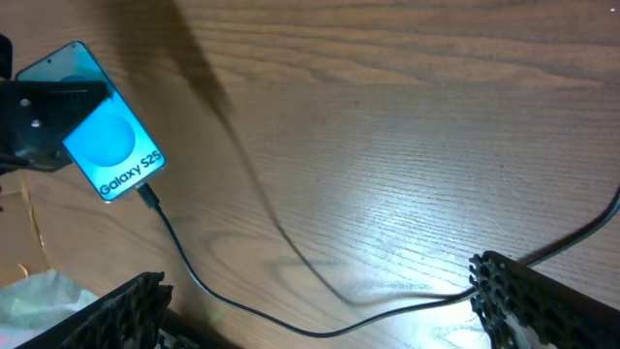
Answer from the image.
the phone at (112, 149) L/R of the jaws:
Left
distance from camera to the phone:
0.29 m
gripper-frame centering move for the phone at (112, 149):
Left 0.18 m / down 0.03 m
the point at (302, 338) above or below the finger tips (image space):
Below
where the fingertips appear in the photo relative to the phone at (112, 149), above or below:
Below
